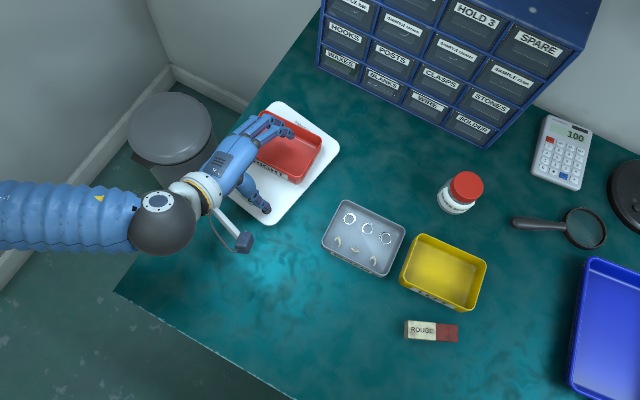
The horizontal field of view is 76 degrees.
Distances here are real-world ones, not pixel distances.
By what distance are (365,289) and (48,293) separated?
3.971ft

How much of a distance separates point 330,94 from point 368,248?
337mm

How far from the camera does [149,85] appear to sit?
1580 mm

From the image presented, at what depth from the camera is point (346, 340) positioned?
27.01 inches

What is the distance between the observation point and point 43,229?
1.545ft

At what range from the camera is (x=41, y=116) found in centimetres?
119.4

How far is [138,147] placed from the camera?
1.192m

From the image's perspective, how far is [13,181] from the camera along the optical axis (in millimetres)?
497

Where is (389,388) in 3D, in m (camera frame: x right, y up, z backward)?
(0.114, -0.308, -0.665)

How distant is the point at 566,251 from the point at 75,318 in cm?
144.3

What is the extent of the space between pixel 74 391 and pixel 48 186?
109.7 cm

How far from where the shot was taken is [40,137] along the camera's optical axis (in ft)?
4.030

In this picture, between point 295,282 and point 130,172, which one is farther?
point 130,172

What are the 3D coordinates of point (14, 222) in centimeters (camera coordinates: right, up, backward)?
(-35.0, -2.6, -46.6)

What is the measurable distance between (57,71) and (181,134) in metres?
0.389

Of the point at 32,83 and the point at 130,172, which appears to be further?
the point at 130,172

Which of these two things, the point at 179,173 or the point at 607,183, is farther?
the point at 179,173

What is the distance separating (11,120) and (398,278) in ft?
3.656

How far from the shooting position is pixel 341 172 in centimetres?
79.5

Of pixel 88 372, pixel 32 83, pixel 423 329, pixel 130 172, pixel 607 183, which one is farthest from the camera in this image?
pixel 130 172

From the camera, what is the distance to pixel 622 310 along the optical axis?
2.425 feet

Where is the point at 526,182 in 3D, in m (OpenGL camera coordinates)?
(0.415, 0.035, -0.819)

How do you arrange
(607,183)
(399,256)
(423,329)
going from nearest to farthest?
1. (423,329)
2. (399,256)
3. (607,183)
